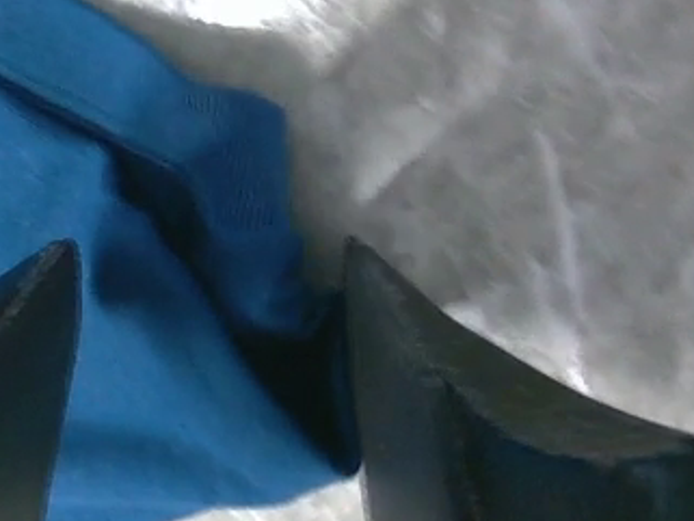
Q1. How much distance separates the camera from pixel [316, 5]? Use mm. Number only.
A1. 132

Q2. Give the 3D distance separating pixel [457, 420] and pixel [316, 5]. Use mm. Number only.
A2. 76

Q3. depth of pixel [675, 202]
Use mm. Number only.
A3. 130

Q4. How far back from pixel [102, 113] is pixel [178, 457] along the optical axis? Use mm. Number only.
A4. 24

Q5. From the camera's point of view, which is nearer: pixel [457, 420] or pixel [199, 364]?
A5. pixel [457, 420]

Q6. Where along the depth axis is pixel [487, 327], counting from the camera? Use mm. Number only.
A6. 151

